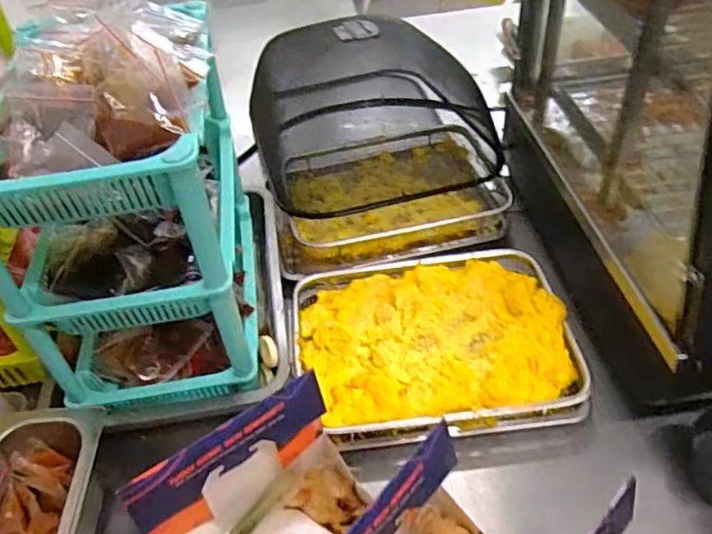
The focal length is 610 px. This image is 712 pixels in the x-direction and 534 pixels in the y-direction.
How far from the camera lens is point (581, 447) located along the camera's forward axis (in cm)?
62.8

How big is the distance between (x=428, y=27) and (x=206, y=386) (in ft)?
2.80

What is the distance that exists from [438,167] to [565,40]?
0.37 m

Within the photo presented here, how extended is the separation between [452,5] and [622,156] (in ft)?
6.29

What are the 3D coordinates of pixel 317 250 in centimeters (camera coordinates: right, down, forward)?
(-5.1, -2.2, 79.4)

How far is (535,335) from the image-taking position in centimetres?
66.5

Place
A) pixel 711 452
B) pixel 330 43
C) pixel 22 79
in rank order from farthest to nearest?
pixel 330 43, pixel 711 452, pixel 22 79

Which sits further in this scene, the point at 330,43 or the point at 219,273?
the point at 330,43

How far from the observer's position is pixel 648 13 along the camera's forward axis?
1.740ft

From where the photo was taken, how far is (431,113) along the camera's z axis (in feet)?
3.61

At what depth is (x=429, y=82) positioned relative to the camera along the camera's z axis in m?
1.07

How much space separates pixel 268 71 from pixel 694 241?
73.8 cm

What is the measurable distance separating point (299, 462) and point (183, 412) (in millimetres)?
140

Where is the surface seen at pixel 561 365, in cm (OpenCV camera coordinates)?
(21.1, 10.1, 64.0)

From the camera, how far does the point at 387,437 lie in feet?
2.03

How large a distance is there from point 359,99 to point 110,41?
0.65 meters

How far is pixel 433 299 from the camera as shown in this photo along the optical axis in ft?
2.41

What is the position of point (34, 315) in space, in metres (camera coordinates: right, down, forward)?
(-0.273, 0.041, 0.502)

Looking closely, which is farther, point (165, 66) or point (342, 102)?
point (342, 102)

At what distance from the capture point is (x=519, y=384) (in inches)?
24.88

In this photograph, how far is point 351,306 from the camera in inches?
28.38

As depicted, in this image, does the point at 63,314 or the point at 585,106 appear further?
the point at 585,106

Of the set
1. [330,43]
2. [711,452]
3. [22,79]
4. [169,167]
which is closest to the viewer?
[169,167]
